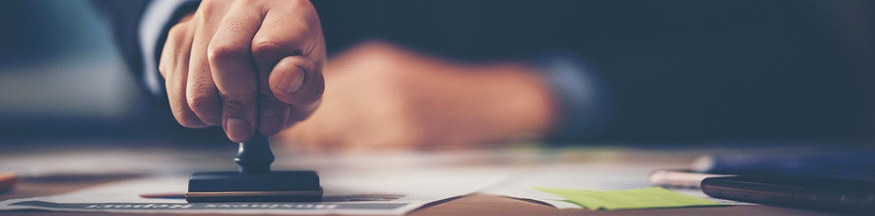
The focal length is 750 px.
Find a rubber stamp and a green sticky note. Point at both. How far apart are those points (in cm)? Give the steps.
Rubber stamp: pixel (254, 180), depth ≈ 37.0 cm
Green sticky note: pixel (627, 198), depth ≈ 37.0 cm
Difference across the image ≈ 18.4 cm
Depth difference = 37.0 - 37.0 = 0.0 cm
Total distance = sqrt(difference across the image^2 + depth difference^2) = sqrt(18.4^2 + 0.0^2) = 18.4 cm
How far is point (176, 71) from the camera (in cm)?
40.5
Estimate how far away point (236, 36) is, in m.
0.36
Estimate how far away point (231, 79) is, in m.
0.35
